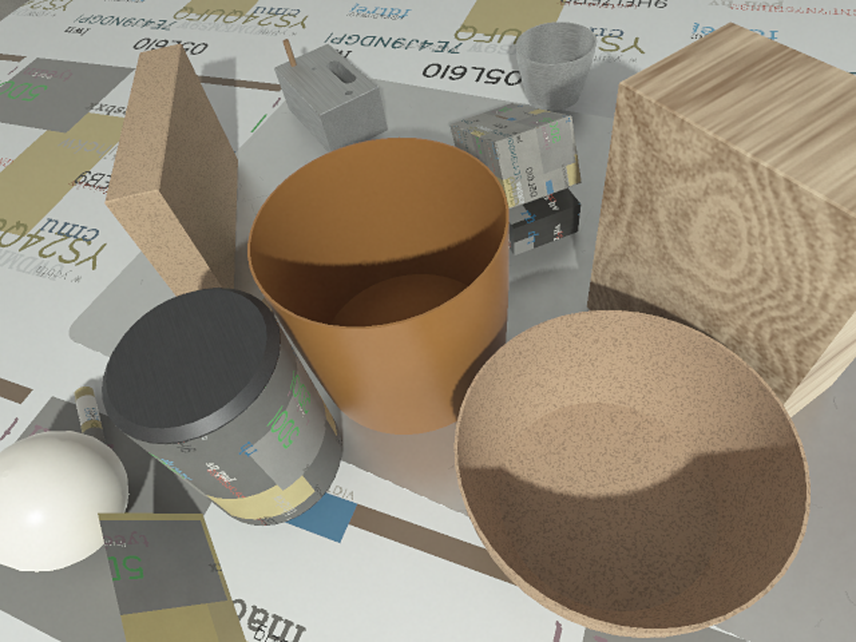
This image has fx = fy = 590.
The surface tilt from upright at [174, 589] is 30°.
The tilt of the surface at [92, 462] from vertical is 27°.
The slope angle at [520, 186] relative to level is 64°.
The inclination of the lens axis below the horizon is 53°.
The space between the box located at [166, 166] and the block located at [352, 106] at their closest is 6.4 cm.
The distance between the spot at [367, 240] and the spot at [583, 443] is 17.1 cm.
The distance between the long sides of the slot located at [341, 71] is 1.2 cm.
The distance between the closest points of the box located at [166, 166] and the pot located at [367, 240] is 7.0 cm.
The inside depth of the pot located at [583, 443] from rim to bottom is 6.0 cm.
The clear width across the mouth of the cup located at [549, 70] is 5.8 cm.
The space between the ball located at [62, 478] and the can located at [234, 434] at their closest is 3.4 cm.
